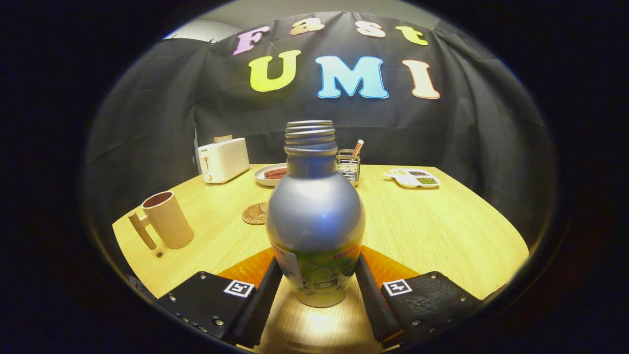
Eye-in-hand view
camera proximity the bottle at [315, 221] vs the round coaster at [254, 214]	bottle
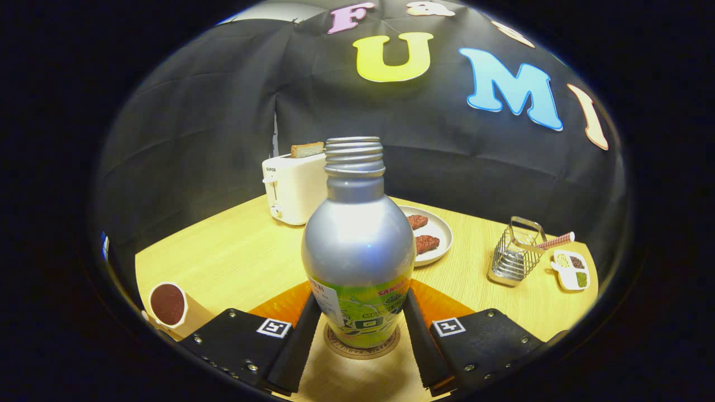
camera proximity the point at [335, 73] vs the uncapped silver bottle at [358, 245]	uncapped silver bottle at [358, 245]
